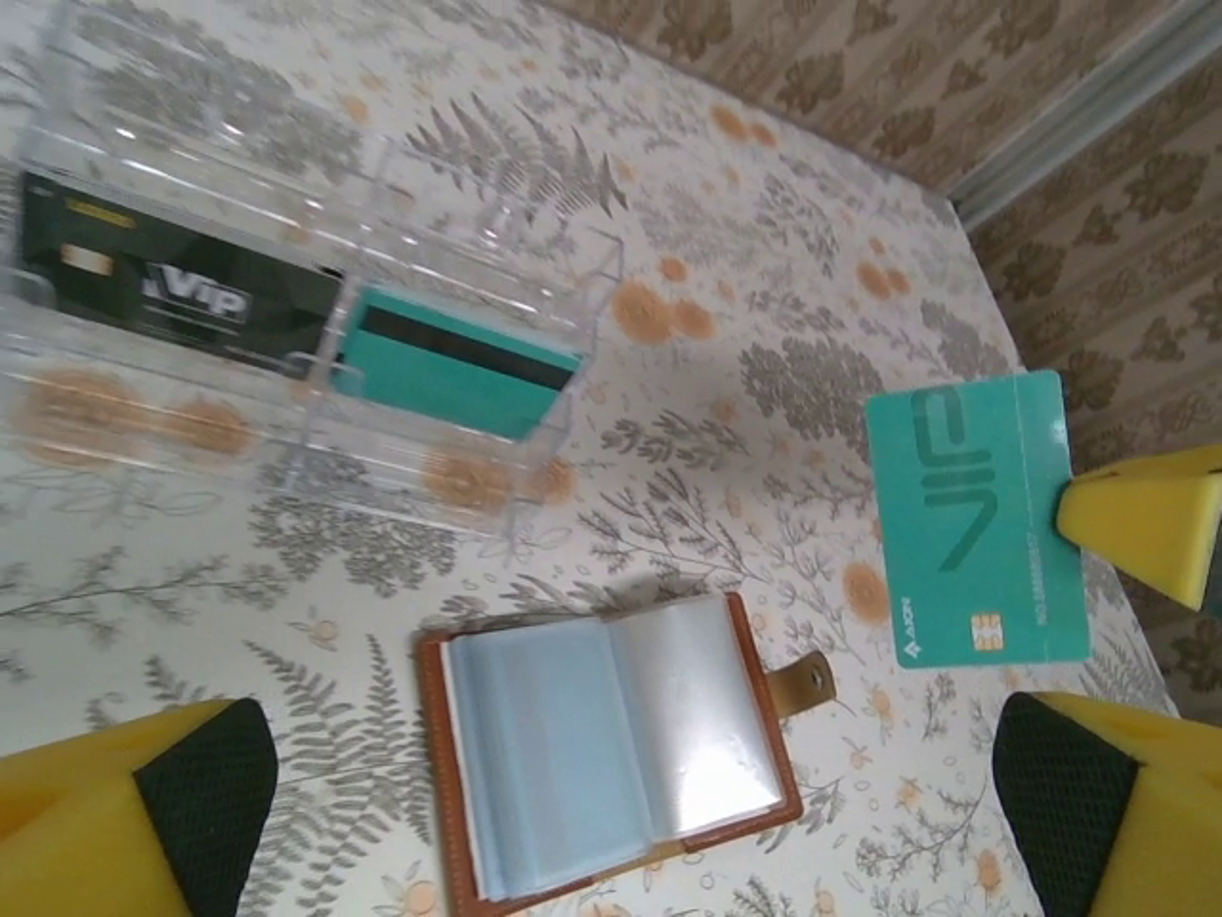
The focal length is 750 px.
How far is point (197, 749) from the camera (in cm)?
8.0
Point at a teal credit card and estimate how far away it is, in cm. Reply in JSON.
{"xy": [969, 457], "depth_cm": 21.4}
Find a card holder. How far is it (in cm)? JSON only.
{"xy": [799, 686], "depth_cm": 33.4}
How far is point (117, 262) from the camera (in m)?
0.239
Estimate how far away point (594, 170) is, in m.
0.491
